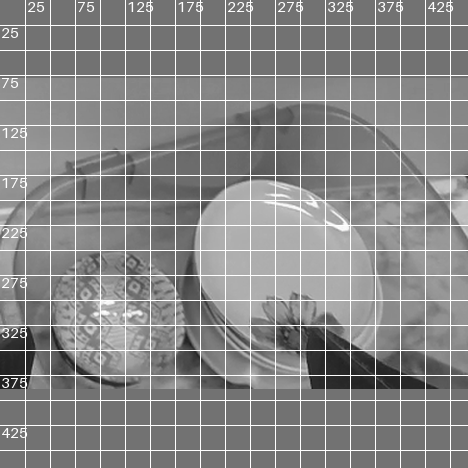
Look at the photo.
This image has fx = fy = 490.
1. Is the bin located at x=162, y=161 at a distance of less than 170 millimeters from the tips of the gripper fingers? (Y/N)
N
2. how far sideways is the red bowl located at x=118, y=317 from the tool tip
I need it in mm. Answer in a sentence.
The TCP must translate sideways to align with the red bowl located at x=118, y=317, by 60 millimeters to the left.
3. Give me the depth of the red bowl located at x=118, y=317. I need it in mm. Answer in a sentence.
The distance from the camera to the red bowl located at x=118, y=317 comes out to 459 millimeters.
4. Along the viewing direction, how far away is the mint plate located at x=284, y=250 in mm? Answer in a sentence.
The mint plate located at x=284, y=250 lies at roughly 508 millimeters from the camera.
